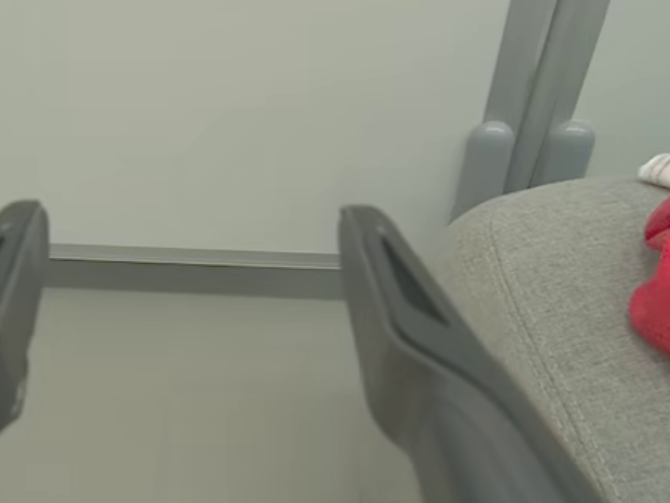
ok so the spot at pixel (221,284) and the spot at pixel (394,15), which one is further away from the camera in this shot The spot at pixel (221,284).
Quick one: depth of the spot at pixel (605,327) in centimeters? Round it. 33 cm.
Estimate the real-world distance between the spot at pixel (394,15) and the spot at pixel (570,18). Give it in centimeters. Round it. 14 cm.
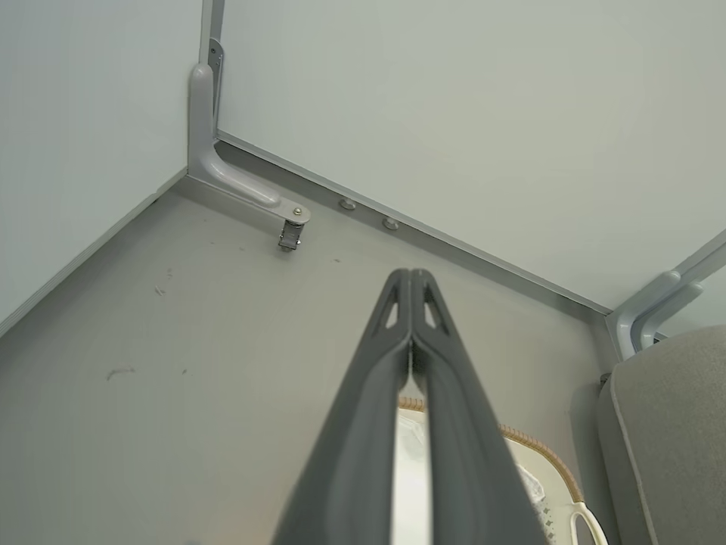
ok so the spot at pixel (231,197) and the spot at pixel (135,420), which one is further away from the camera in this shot The spot at pixel (231,197).
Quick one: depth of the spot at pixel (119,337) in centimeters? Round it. 51 cm.
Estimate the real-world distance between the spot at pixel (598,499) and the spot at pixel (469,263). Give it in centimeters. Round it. 54 cm.
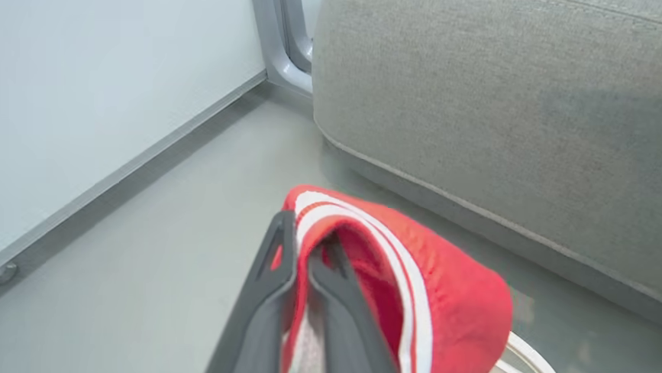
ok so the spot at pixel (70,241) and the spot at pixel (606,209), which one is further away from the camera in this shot The spot at pixel (70,241).
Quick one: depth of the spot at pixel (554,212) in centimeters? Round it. 37 cm.
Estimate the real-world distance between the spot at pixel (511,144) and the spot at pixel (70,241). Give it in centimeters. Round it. 64 cm.
